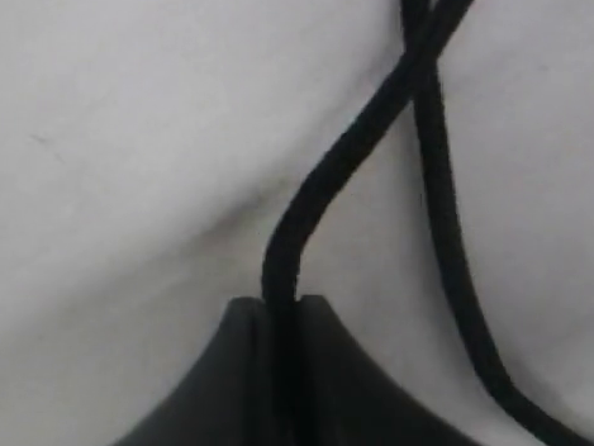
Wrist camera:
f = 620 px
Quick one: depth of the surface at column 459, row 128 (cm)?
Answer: 14.7 centimetres
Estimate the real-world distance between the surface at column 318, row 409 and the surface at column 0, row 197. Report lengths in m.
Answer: 0.120 metres
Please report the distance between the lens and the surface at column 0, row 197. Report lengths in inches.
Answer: 6.3 inches
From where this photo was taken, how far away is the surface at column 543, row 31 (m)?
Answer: 0.140 metres
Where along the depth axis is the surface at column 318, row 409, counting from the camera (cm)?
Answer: 7.7 centimetres
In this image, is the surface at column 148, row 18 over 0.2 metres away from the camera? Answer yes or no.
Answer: no
